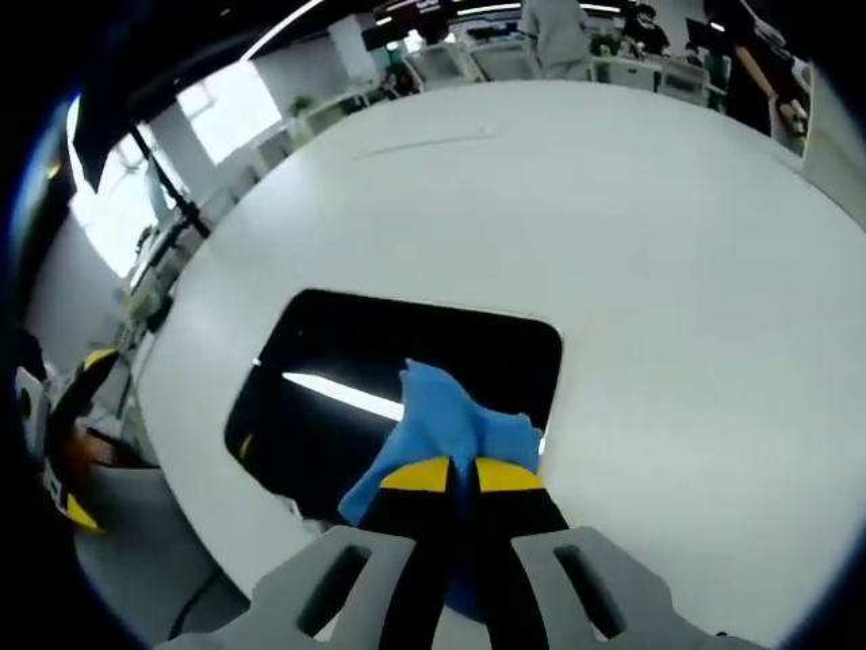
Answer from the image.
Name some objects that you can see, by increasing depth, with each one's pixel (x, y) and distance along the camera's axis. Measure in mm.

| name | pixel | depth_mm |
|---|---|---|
| black glossy tablet | [318, 402] | 169 |
| office chair | [275, 149] | 3192 |
| office chair | [248, 176] | 3228 |

